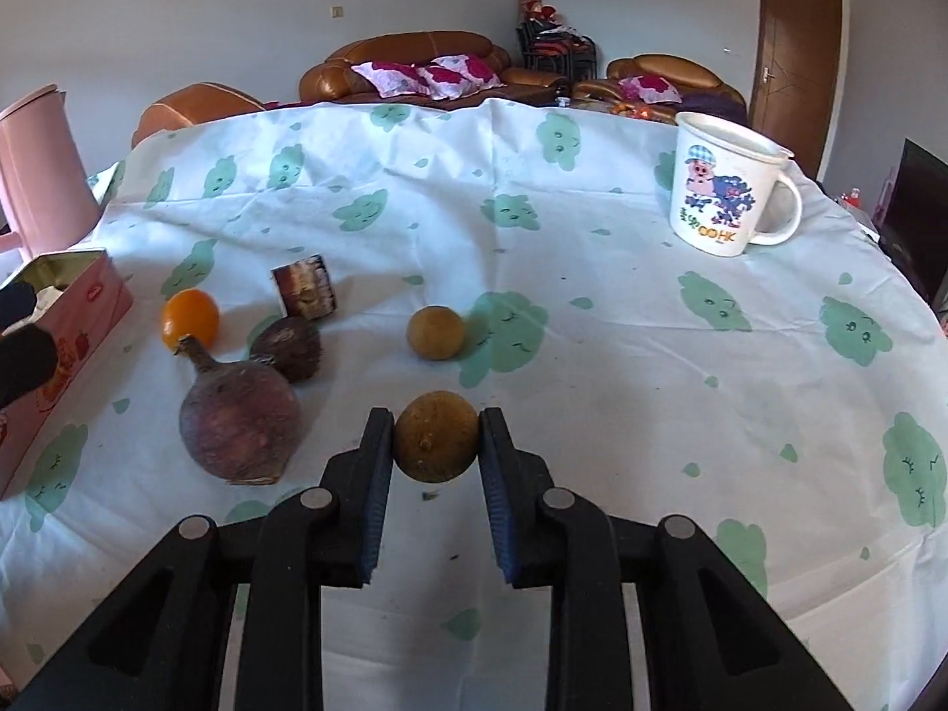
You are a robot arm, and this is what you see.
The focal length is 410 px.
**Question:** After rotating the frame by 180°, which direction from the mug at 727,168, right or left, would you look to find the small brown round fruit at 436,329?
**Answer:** right

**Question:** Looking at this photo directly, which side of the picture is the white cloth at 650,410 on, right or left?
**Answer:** right

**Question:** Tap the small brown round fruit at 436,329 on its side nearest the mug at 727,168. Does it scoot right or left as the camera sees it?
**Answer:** left

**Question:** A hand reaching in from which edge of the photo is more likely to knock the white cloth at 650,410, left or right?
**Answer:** right

